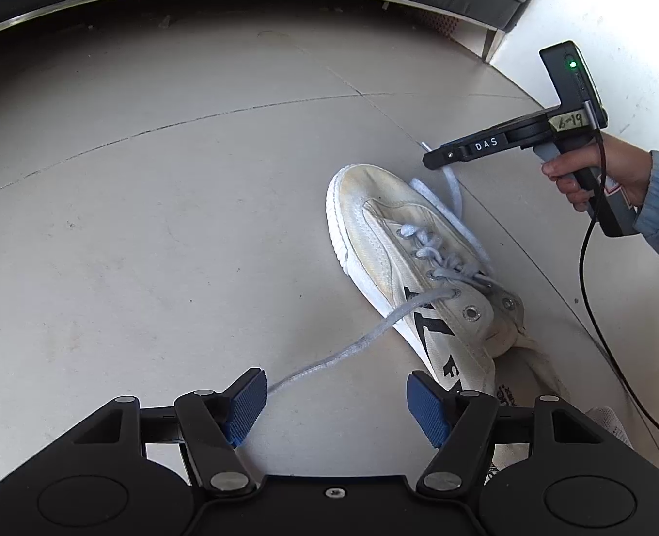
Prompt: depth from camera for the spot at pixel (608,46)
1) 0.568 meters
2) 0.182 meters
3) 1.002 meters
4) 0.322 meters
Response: 1)

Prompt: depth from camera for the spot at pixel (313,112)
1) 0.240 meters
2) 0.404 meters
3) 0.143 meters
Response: 2)

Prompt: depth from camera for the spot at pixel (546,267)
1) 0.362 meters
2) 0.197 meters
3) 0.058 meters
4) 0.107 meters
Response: 1)

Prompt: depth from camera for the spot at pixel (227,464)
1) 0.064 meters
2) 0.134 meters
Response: 1)

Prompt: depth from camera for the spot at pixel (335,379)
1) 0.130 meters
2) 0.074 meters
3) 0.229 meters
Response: 3)

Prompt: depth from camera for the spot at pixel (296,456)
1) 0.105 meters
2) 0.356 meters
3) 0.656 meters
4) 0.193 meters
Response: 4)

